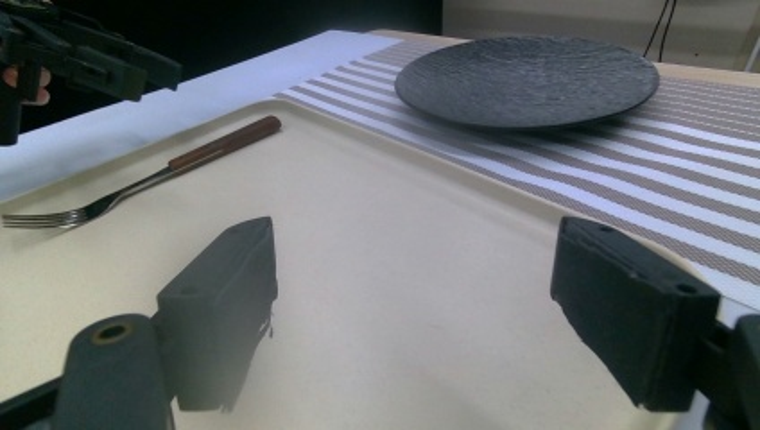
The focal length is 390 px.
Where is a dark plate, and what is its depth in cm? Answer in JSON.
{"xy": [520, 83], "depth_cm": 34.8}
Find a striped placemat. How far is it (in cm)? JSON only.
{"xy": [653, 171], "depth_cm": 23.6}
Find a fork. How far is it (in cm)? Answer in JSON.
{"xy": [70, 219], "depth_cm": 26.7}
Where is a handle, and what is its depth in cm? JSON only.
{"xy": [264, 128], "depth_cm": 33.5}
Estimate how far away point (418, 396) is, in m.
0.145
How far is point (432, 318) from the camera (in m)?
0.172
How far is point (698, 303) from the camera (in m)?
0.063
